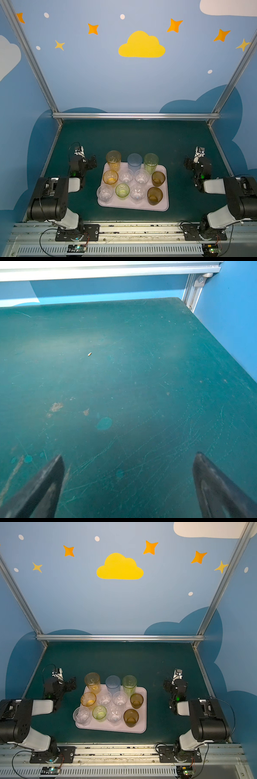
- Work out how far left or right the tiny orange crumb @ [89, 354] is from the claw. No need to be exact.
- In the left-right direction, the tiny orange crumb @ [89, 354] is displaced from the claw by 0.06m to the left.
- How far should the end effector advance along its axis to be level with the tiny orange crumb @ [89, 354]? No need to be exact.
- The remaining forward travel before the fingers are even with the tiny orange crumb @ [89, 354] is 0.19m.
